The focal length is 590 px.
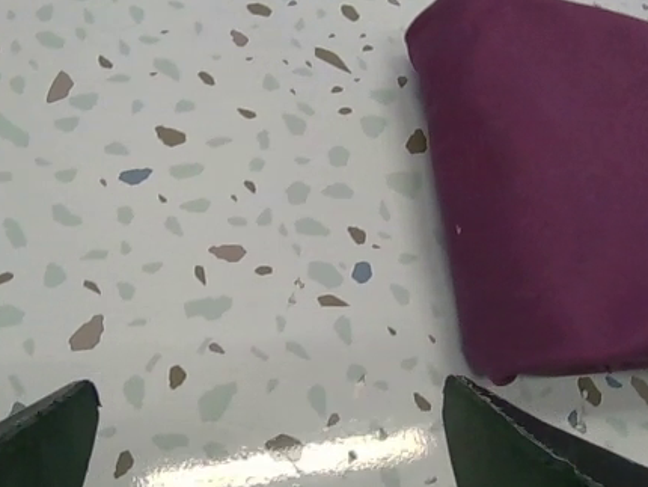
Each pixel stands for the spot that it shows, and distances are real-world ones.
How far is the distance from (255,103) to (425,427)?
0.236 metres

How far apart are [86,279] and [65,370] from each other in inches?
1.98

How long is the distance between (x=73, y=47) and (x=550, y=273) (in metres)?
0.323

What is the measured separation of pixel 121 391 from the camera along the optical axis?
0.276 meters

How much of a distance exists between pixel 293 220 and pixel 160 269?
0.087 metres

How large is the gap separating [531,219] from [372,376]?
12.3cm

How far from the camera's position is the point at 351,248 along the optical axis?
36.2 centimetres

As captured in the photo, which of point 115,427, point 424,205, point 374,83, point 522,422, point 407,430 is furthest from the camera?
point 374,83

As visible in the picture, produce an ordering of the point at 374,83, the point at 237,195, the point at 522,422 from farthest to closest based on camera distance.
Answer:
the point at 374,83 → the point at 237,195 → the point at 522,422

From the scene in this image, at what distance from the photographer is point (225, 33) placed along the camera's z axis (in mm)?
431

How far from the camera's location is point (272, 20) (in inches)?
17.82

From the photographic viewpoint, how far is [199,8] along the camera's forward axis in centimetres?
43.7

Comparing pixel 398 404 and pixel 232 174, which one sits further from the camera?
pixel 232 174

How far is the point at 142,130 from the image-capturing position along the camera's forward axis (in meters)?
0.363

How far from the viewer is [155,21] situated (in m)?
0.417

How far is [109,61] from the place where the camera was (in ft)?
1.267

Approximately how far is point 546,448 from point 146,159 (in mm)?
306

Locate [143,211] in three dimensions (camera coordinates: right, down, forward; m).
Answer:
(-0.103, -0.018, 0.333)

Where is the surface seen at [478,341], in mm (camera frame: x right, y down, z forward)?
(84, 54, 319)

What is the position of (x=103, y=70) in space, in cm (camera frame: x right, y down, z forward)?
(-14.2, -11.0, 38.0)

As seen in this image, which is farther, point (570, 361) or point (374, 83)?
point (374, 83)

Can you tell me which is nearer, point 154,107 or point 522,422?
point 522,422

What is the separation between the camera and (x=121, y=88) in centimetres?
37.6
